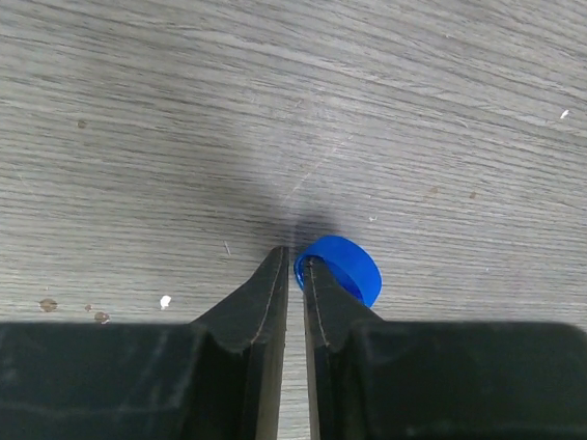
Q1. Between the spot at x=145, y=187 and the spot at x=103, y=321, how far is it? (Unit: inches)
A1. 2.2 in

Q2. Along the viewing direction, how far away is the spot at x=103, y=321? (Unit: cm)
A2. 14.7 cm

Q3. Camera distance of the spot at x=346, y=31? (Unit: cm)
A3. 12.5 cm

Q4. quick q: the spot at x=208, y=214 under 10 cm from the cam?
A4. No

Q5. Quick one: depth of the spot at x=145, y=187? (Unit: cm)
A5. 12.9 cm

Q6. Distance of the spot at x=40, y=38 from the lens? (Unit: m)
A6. 0.106 m

